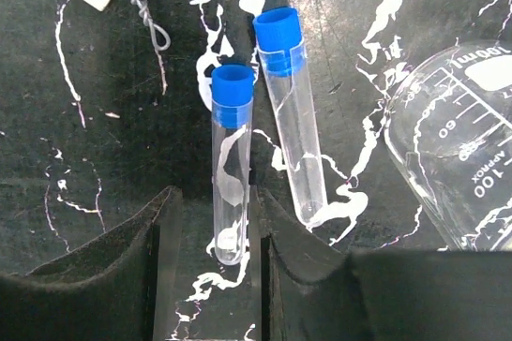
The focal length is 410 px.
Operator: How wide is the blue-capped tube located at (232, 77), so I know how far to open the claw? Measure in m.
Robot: Around 0.013 meters, I'd say.
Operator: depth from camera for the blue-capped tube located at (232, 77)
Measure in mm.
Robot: Estimated at 124 millimeters.
